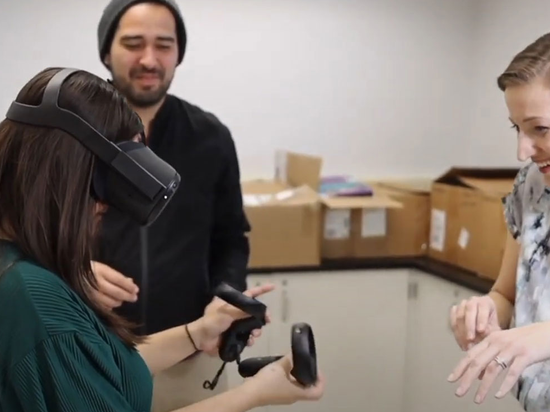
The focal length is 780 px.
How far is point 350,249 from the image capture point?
311cm

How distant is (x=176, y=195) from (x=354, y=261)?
1173 millimetres

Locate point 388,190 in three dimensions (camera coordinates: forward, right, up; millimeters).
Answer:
(3301, 484, 67)

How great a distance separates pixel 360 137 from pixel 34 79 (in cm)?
255

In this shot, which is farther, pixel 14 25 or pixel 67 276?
pixel 14 25

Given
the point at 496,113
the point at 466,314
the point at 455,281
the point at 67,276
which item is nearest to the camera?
the point at 67,276

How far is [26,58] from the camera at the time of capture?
3183 mm

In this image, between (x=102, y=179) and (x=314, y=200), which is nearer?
(x=102, y=179)

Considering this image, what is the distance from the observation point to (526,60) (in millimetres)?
1380

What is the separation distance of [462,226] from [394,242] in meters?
0.35

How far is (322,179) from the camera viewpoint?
3401mm

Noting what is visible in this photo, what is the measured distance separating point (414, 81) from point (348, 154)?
1.50 ft

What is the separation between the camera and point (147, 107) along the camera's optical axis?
6.78ft

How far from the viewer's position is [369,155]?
356 centimetres

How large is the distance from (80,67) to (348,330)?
4.98 feet

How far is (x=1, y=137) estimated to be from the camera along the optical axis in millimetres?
1044

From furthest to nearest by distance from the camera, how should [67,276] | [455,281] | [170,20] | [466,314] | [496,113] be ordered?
[496,113] > [455,281] > [170,20] > [466,314] > [67,276]

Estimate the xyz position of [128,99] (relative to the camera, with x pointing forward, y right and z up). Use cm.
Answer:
(207, -38, 28)

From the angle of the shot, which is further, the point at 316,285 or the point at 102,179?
the point at 316,285

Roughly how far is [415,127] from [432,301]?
95 cm

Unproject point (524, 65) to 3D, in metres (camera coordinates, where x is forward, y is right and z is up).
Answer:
(1.38, 0.45, 0.25)

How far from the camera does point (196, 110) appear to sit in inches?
86.0

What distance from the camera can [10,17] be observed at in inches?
124
